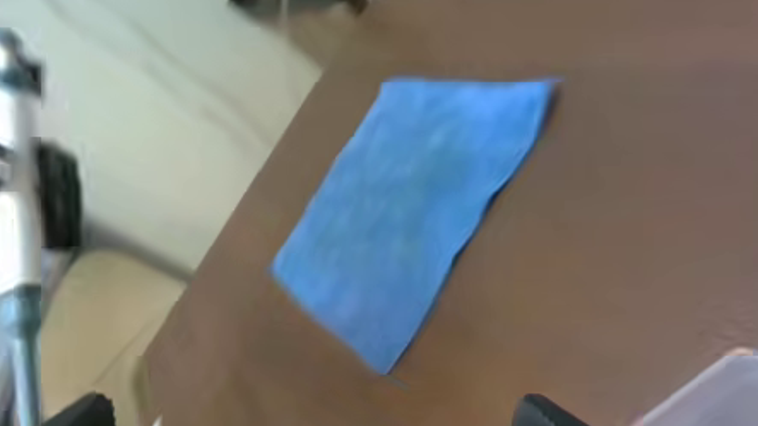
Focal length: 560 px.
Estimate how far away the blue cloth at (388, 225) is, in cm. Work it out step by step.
Physical size ≈ 30.9 cm
Edge pixels: (326, 327), (477, 82)
Apparent size = √((477 − 326)² + (327 − 82)²) = 288 px
Distance from the camera = focal length × physical size / apparent size = 560 × 30.9 / 288 = 60.1 cm
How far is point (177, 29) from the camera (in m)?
1.575
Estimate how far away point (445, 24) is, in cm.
71.7
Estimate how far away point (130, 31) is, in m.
1.523
